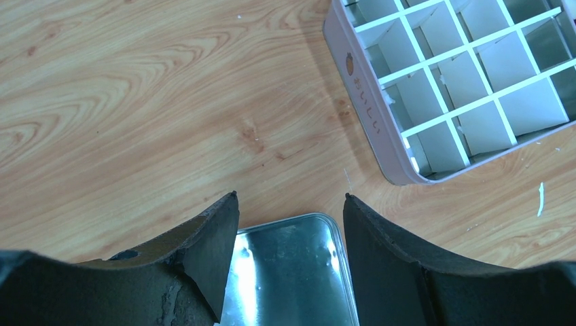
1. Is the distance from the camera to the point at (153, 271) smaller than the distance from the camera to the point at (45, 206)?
Yes.
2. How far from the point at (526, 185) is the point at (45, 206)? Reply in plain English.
A straight line from the point at (45, 206) to the point at (526, 185) would be 44.4 centimetres long.
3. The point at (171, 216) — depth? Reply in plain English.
From where the picture was taken, the point at (171, 216) is about 25.7 centimetres away.
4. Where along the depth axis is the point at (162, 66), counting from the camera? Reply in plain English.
The camera sees the point at (162, 66) at a depth of 26.7 centimetres.
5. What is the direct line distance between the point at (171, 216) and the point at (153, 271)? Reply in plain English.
In the real scene, the point at (171, 216) and the point at (153, 271) are separated by 21.8 centimetres, point to point.
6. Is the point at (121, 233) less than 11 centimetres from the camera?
No.
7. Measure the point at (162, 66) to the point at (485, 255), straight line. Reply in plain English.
A string stretched from the point at (162, 66) to the point at (485, 255) would measure 35.1 centimetres.
